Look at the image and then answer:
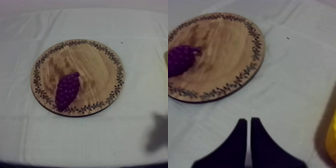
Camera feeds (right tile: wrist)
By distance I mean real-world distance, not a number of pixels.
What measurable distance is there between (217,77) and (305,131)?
22.5cm

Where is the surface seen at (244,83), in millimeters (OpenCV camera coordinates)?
(-16, -2, 381)

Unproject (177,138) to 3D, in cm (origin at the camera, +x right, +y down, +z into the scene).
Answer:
(-15.5, 11.2, 32.4)

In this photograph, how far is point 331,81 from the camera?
38.0 cm

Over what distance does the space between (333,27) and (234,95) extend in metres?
0.375

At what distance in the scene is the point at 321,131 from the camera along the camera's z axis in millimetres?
321

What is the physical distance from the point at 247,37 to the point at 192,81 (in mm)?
185

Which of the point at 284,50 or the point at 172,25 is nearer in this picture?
the point at 284,50

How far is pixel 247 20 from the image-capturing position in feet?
1.588

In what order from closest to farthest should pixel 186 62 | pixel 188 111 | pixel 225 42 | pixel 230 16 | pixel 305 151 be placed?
pixel 305 151
pixel 188 111
pixel 186 62
pixel 225 42
pixel 230 16

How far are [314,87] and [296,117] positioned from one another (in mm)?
84

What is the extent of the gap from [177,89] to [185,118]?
0.074 metres

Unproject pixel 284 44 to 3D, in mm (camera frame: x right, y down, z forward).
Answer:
(85, -103, 443)

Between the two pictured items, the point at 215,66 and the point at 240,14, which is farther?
the point at 240,14

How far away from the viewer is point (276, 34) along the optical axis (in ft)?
1.524

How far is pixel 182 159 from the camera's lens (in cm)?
30.1

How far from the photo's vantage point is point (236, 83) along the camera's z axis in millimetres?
374

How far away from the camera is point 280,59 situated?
0.417 m

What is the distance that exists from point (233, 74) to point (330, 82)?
22.8 centimetres

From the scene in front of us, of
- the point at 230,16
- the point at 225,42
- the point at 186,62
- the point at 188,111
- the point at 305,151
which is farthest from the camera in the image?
the point at 230,16

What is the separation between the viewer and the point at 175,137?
32.4cm

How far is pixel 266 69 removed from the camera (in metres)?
0.403

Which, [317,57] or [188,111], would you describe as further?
[317,57]
